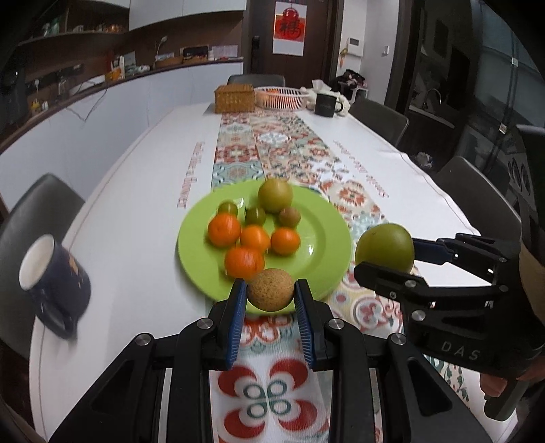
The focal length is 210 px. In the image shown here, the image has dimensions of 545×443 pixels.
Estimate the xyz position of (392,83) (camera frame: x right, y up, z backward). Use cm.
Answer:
(104.7, 127.2, -122.9)

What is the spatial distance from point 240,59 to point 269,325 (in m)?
1.925

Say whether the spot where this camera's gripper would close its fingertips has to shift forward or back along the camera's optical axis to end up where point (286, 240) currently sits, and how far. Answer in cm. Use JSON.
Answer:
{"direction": "forward", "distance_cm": 10.5}

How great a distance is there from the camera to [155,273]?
0.226 metres

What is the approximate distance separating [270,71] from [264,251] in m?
2.270

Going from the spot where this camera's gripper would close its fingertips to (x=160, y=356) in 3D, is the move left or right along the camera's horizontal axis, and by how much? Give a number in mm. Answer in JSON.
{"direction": "left", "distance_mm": 40}

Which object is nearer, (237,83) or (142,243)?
(142,243)

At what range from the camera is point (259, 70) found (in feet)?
5.602

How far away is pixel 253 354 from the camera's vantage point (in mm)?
173

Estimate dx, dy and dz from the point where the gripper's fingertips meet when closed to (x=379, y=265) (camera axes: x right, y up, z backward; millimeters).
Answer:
(78, 11, -2)

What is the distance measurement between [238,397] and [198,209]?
0.236 metres

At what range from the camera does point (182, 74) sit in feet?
4.172

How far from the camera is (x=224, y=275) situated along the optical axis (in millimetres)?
219

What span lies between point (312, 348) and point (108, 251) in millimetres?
307

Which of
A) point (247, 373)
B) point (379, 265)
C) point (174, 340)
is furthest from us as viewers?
point (247, 373)

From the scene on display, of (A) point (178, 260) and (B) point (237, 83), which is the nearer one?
(A) point (178, 260)

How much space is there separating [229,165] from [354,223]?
0.267 m

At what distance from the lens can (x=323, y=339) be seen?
6.9 centimetres

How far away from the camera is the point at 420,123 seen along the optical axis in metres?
1.495

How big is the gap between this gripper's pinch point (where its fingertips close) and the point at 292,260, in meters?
0.119

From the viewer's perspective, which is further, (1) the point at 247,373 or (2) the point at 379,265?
(1) the point at 247,373

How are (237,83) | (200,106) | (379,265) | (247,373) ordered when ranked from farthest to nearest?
(237,83)
(200,106)
(247,373)
(379,265)

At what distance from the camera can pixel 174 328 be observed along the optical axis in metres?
0.183

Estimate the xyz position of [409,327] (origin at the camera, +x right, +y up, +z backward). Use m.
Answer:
(0.063, -0.044, -0.073)

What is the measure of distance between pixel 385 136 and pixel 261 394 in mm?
855

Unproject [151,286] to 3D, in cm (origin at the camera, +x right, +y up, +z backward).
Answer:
(-14.0, -6.5, -21.3)

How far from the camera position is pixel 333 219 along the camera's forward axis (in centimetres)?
28.0
